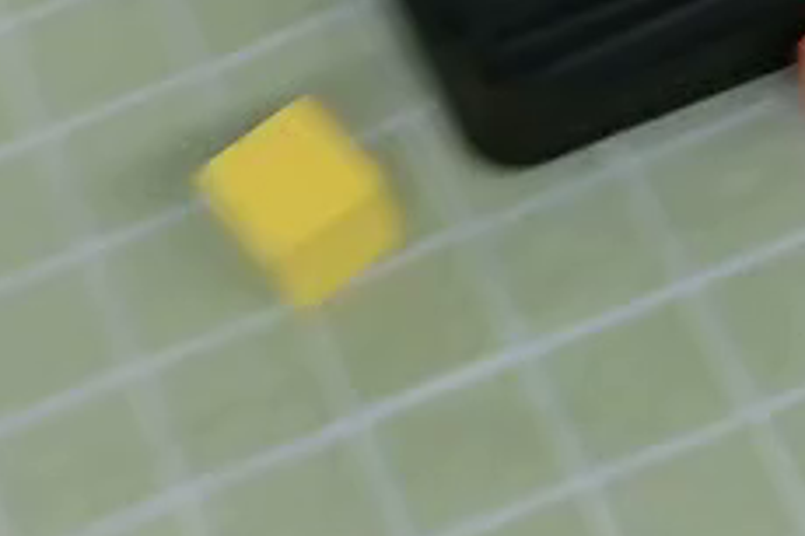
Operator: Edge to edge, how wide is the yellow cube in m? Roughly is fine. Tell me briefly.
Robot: A gripper closing on the yellow cube needs an opening of about 0.04 m.
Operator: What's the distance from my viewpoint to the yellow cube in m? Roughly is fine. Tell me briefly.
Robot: The range from the camera to the yellow cube is 0.56 m.
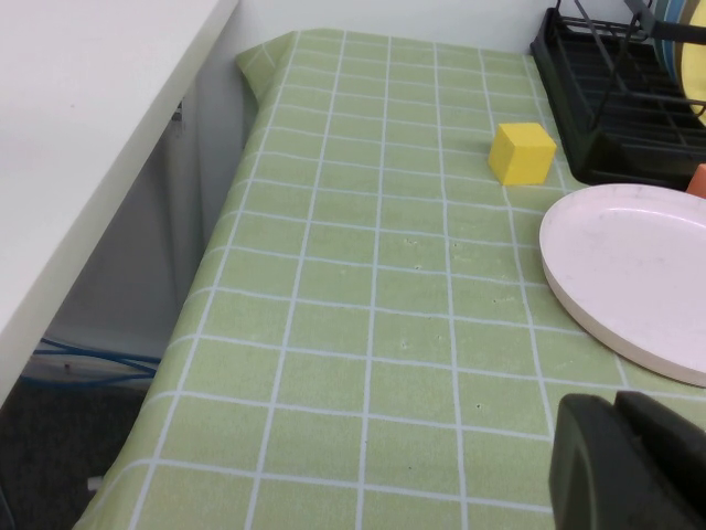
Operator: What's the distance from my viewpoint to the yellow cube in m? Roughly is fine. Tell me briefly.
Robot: The range from the camera to the yellow cube is 0.52 m.
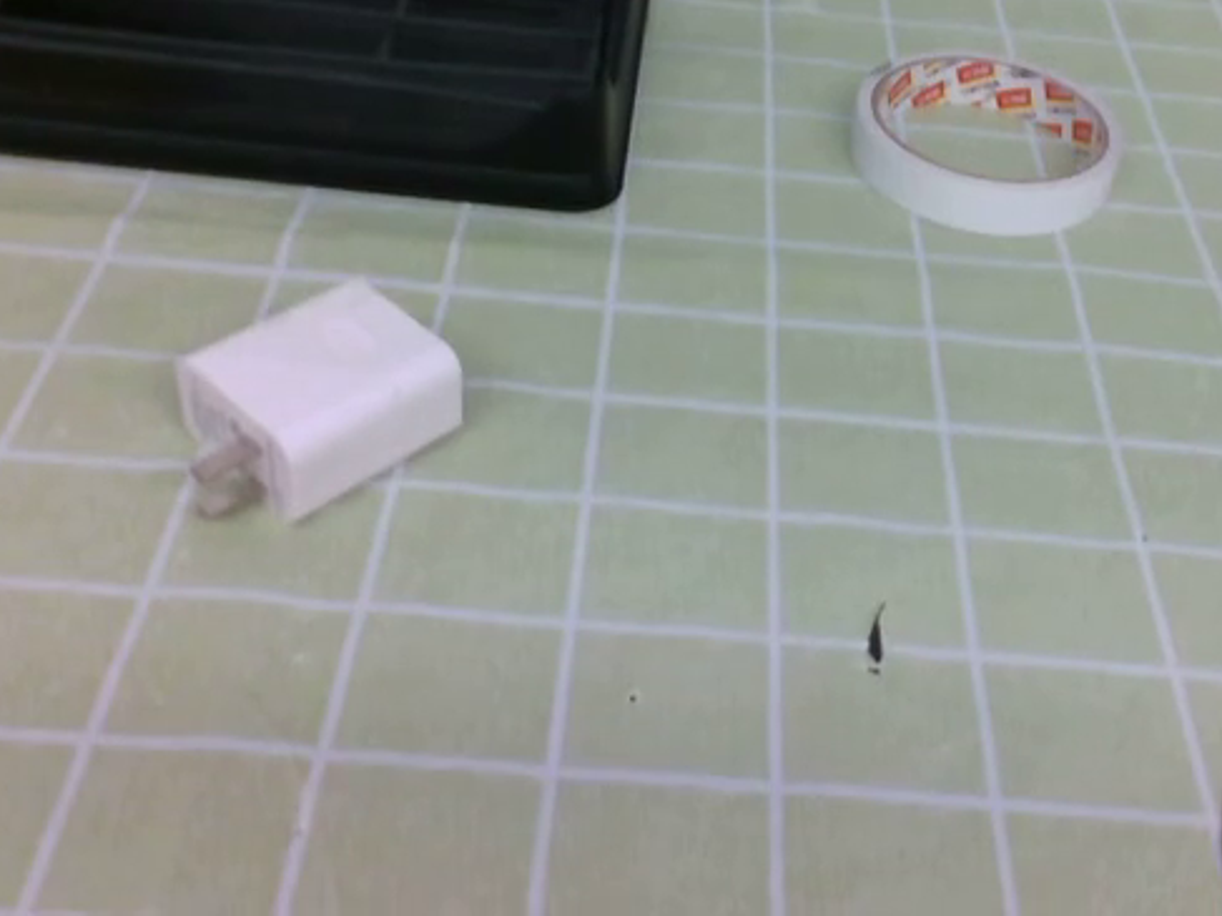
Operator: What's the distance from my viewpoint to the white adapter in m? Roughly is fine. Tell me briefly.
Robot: The range from the camera to the white adapter is 0.37 m.
